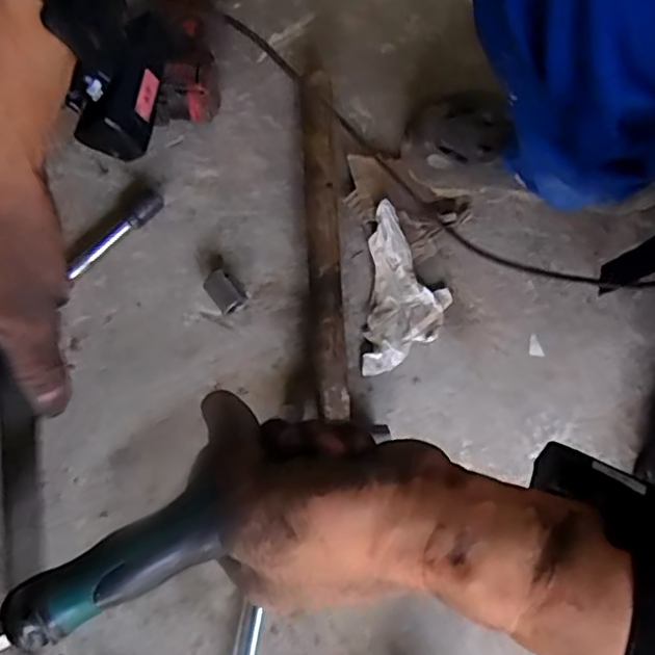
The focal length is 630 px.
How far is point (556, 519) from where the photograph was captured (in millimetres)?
232

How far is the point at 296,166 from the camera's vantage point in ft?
2.190

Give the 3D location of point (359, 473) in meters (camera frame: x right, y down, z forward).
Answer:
(0.012, 0.054, 0.234)

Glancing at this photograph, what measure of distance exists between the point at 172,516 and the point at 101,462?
1.266 feet

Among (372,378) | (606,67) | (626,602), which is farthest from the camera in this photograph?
(372,378)

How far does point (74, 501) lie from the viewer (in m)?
0.595

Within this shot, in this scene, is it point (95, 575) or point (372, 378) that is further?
point (372, 378)

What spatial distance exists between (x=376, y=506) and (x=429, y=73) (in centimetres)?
60.1

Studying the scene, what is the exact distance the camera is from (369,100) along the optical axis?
2.250ft

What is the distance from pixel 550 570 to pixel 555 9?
9.40 inches

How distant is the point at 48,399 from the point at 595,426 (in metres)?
0.516

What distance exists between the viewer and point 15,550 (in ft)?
0.986

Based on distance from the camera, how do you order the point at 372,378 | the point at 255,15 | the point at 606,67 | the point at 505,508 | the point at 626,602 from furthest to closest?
the point at 255,15 > the point at 372,378 > the point at 606,67 > the point at 505,508 > the point at 626,602

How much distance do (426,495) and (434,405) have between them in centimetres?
40.6

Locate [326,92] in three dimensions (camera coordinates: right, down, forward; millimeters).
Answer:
(-1, -251, 673)

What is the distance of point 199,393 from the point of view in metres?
0.627

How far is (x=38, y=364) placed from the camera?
0.911 ft

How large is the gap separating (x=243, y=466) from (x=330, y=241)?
15.91 inches

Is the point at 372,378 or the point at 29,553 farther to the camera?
the point at 372,378

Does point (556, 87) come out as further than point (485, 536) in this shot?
Yes

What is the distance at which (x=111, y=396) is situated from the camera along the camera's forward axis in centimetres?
61.7

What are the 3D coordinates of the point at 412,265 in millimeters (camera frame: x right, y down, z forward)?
(86, -63, 637)

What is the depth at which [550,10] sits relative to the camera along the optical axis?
11.31 inches
